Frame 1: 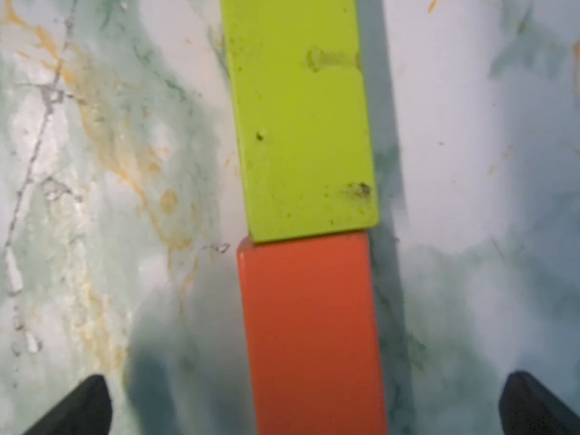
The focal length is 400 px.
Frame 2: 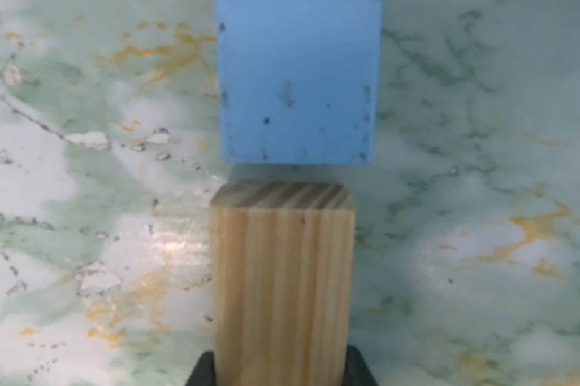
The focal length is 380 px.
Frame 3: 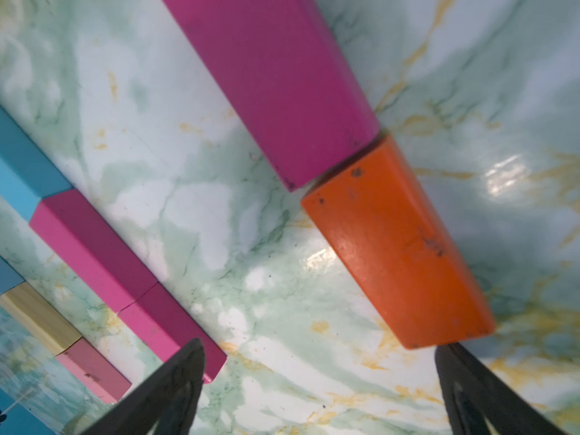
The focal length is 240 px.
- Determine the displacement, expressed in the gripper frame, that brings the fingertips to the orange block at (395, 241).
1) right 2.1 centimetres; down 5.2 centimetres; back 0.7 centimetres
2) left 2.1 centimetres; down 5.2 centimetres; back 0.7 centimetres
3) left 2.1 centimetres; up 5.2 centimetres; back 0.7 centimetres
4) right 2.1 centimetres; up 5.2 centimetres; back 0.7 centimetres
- 4
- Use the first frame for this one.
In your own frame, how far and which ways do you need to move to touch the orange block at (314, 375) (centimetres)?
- Right 0.4 centimetres; up 1.0 centimetres; back 0.2 centimetres.
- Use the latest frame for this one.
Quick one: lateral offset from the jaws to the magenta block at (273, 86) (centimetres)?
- Left 1.1 centimetres.
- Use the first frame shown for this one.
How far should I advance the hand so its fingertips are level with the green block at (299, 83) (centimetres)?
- 2.3 centimetres.
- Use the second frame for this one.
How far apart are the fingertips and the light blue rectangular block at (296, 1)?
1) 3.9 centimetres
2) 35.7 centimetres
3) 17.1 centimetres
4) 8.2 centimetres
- 4
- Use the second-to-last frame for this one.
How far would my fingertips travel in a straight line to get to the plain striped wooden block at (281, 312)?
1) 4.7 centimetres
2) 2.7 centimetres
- 2
